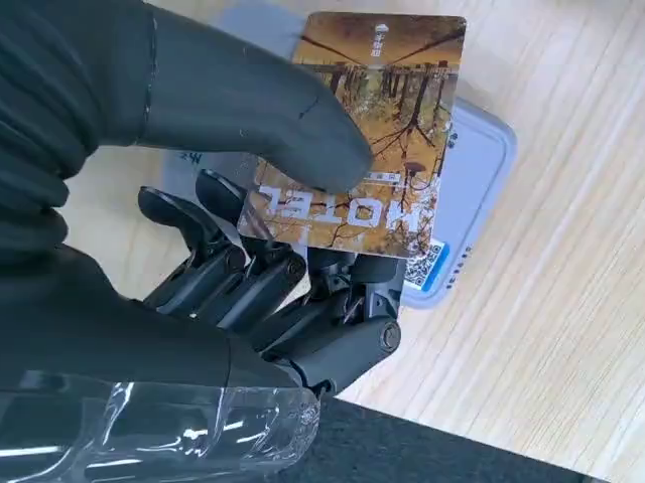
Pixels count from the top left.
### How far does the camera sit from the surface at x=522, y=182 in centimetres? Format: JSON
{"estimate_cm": 19.2}

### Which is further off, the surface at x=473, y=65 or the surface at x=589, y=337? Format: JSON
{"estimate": "surface at x=589, y=337"}

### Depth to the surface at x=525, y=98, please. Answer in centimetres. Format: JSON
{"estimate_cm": 18.0}

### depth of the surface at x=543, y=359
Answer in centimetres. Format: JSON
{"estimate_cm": 22.6}

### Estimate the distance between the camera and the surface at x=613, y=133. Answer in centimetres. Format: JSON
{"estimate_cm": 18.8}

